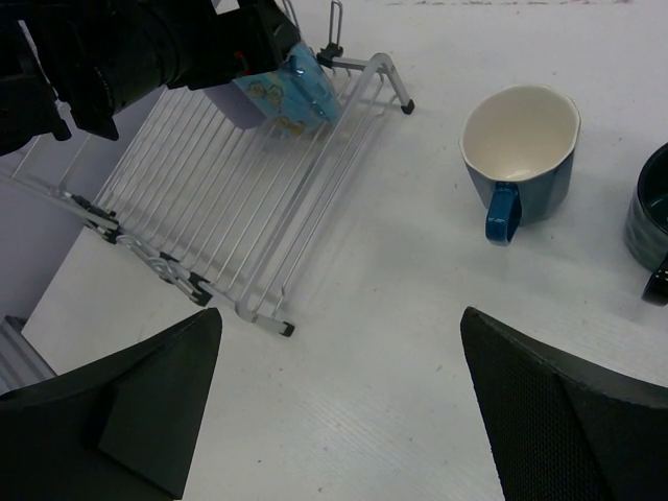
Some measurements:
**Depth reading at point [458, 37], in millimetres? A rough figure will do.**
approx. 492 mm

**Camera-to-point [436, 414] range, in millimetres? A rough figure will do.**
approx. 360 mm

**How far away does point [265, 364] sit from the point where this was shot, in millimetres? A rough figure will do.**
approx. 452 mm

**How far are point [265, 364] and point [25, 329] from each other, in millimetres? A rough figure will do.**
approx. 492 mm

**How much distance lies between point [576, 268] and point [458, 37], point to point, in millimetres? A rough figure will do.**
approx. 316 mm

